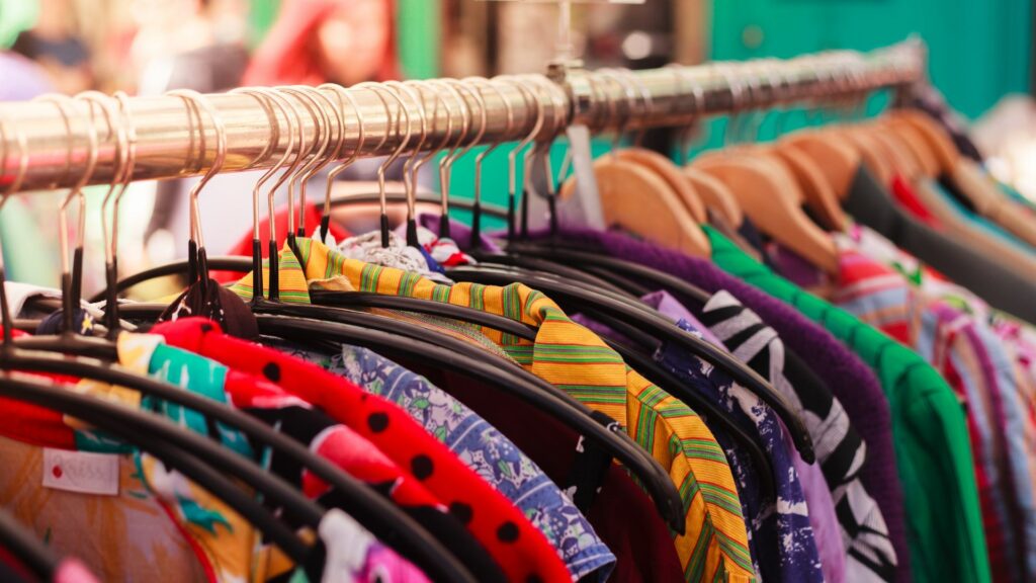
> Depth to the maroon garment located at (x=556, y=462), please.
From the lens, the maroon garment located at (x=556, y=462) is about 95.0 cm away.
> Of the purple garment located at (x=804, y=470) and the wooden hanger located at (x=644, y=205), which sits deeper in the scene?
Between the wooden hanger located at (x=644, y=205) and the purple garment located at (x=804, y=470), the one that lies farther from the camera is the wooden hanger.
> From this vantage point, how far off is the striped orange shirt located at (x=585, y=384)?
The striped orange shirt located at (x=585, y=384) appears at a camera distance of 94.3 cm.
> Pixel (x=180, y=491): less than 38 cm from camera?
No
